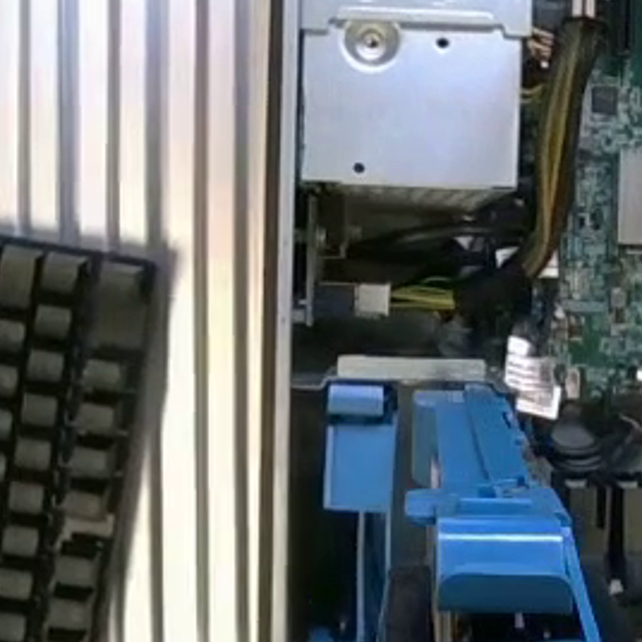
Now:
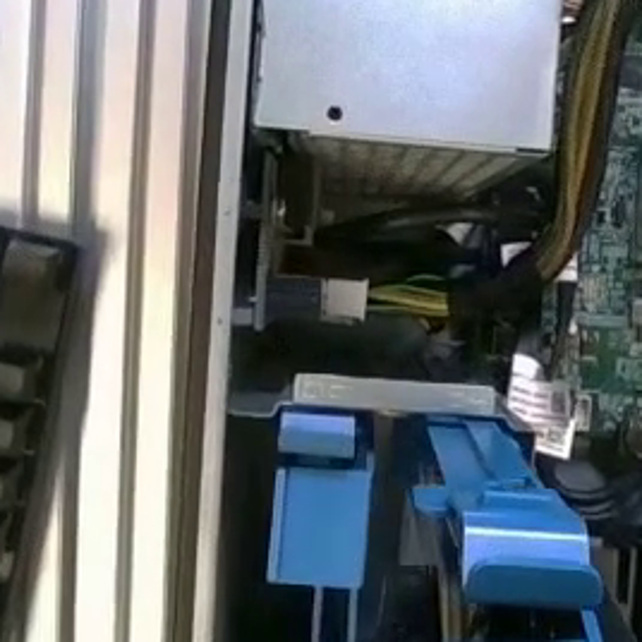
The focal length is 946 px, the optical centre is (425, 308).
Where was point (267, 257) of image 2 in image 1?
[313, 271]
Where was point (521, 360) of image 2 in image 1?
[514, 341]
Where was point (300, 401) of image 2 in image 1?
[342, 376]
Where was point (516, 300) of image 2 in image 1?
[509, 294]
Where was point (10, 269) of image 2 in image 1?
[104, 285]
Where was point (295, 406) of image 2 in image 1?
[338, 379]
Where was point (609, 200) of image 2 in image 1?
[588, 207]
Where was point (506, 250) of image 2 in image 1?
[500, 254]
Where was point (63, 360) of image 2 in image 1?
[148, 355]
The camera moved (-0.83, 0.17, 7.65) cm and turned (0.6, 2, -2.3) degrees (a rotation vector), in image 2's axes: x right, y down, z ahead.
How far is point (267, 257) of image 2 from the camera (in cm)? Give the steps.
Same point in image 1: (313, 271)
Lens distortion: small
Corrected for the turn = (313, 271) rotated by (-0.6, -2, 2.3) degrees = (281, 276)
Shift in y = 276 - 257 = 19 px
Pixels from centre = 276 - 308 = -32 px
Depth = (focal length · move down - pixels from centre · move ahead) / shift = (946 · 0.17 - (-32) · 7.65) / 19 = (160.82 - (-244.8)) / 19 = 405.62 / 19 = 21.3 cm
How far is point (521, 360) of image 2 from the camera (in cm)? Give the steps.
Same point in image 1: (514, 341)
Lens distortion: small
Corrected for the turn = (514, 341) rotated by (-0.6, -2, 2.3) degrees = (479, 354)
Shift in x = 479 - 521 = -42 px
Pixels from centre = 479 - 425 = 54 px
Depth = (focal length · move right - pixels from centre · move ahead) / shift = (946 · (-0.83) - 54 · 7.65) / (-42) = (-785.18 - 413.1) / (-42) = -1198.28 / (-42) = 28.5 cm
